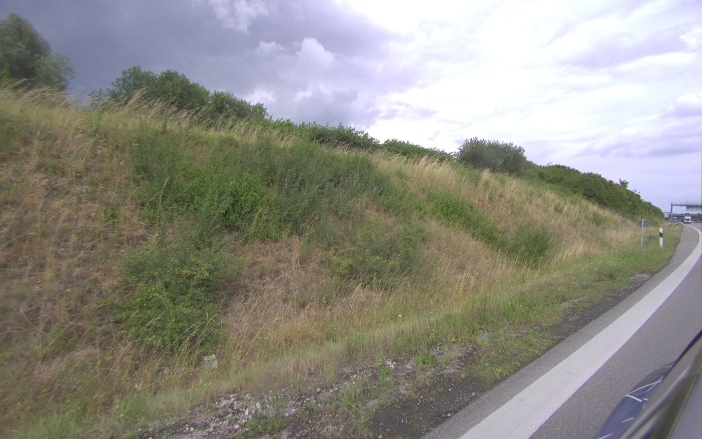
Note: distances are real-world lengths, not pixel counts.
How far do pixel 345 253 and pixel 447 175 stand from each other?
460 inches

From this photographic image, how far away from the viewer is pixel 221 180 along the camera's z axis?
26.4 feet

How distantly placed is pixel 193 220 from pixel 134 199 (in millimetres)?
1197

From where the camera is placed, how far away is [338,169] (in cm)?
1207

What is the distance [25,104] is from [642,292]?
14070 mm

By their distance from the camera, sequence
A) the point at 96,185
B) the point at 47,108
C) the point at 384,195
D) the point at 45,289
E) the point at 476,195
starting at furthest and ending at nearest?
the point at 476,195 → the point at 384,195 → the point at 47,108 → the point at 96,185 → the point at 45,289

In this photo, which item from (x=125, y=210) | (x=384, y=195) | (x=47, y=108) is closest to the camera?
(x=125, y=210)

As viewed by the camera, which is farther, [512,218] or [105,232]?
[512,218]

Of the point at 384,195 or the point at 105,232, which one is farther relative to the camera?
the point at 384,195

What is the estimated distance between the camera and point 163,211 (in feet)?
20.2

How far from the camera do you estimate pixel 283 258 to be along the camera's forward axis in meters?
7.42

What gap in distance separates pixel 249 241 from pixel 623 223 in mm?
43143

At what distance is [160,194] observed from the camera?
267 inches

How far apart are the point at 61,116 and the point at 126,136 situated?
4.47 ft

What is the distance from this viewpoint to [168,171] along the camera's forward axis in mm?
7761

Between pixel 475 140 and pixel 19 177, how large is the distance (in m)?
46.4

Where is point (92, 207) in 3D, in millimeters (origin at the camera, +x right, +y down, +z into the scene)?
(-4346, -123, 6222)

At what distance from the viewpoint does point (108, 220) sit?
6123 millimetres

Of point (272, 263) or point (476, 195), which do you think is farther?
point (476, 195)

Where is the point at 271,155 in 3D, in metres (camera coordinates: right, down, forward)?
(-2.03, -1.56, 9.85)

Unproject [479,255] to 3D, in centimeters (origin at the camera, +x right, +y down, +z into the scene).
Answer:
(429, 126, 1171)

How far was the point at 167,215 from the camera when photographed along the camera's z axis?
6.98 metres

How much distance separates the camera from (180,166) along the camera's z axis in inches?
322
